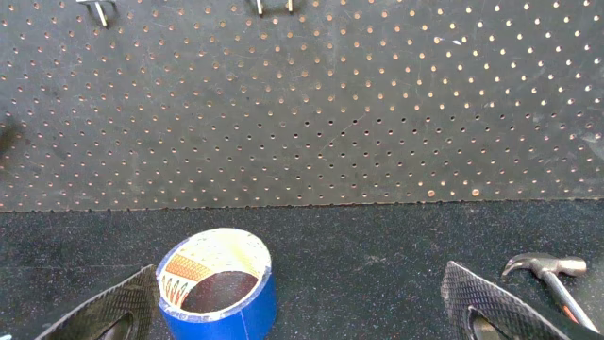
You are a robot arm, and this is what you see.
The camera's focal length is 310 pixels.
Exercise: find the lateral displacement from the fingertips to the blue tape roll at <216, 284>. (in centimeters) Probably 8.0 cm to the left.
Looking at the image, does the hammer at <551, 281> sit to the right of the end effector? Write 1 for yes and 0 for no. 1
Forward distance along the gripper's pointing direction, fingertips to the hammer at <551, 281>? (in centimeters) About 11.2 cm.
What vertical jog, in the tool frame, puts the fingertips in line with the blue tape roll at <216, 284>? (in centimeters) You'd move 15.1 cm down.
